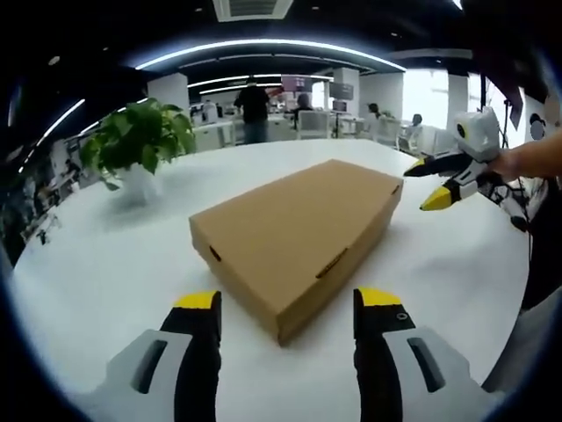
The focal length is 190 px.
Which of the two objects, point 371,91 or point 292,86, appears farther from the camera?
point 371,91

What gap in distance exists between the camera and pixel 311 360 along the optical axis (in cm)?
13.7

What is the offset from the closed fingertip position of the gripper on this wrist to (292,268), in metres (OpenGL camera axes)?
(0.006, 0.007, -0.009)

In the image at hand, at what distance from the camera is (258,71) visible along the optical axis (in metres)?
5.001

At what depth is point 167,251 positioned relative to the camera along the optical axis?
270 millimetres

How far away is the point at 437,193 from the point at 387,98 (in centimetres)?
627.2

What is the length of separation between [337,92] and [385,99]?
2.839m

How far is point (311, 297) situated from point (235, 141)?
306.7cm

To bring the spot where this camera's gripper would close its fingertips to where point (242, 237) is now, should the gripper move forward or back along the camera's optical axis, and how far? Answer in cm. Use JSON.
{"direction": "forward", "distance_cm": 4.0}

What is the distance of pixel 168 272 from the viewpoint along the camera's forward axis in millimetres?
231

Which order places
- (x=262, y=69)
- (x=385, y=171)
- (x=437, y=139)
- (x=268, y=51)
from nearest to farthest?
(x=385, y=171)
(x=437, y=139)
(x=268, y=51)
(x=262, y=69)

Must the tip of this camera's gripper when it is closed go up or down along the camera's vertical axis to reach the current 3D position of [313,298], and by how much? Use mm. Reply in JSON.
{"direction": "down", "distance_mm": 21}

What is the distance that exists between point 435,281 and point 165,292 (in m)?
0.389

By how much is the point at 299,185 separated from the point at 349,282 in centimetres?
14.9

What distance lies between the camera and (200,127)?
2613 millimetres

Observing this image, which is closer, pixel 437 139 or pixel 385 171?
pixel 385 171

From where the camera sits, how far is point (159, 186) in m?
0.464

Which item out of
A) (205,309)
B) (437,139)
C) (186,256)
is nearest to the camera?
(205,309)

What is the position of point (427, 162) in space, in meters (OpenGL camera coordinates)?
(0.235, 0.080, -0.240)

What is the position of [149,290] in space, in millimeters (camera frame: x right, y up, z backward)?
(-202, -118, -196)

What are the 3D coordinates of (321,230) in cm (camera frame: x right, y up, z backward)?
(3.2, -2.0, -17.1)

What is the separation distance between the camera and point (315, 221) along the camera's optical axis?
7.29 inches

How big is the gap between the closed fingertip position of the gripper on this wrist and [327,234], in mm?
64

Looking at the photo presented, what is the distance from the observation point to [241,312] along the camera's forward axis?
0.186 m

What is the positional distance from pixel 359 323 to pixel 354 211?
138 mm

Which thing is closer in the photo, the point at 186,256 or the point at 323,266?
the point at 323,266

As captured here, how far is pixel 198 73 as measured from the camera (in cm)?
418.4
